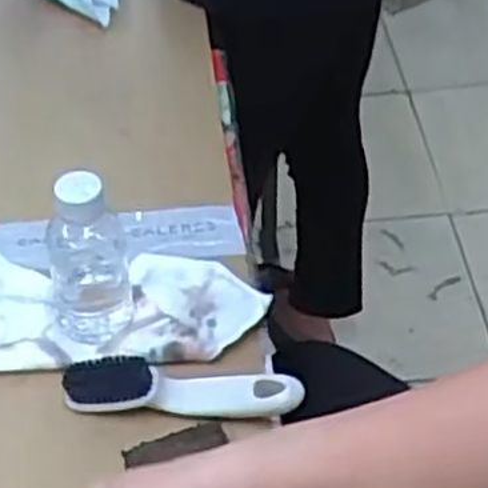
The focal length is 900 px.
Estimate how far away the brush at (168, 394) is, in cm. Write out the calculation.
Edges: (62, 382), (305, 393)
Actual size parallel to the image plane ~ 16.9 cm
Apparent size = sqrt((305 - 62)**2 + (393 - 382)**2) = 243 px
Depth = focal length * actual size / apparent size = 900 * 16.9 / 243 = 62.6 cm
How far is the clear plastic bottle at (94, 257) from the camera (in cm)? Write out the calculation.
Edges: (77, 170), (99, 344)
Actual size parallel to the image plane ~ 12.4 cm
Apparent size = sqrt((99 - 77)**2 + (344 - 170)**2) = 175 px
Depth = focal length * actual size / apparent size = 900 * 12.4 / 175 = 63.8 cm
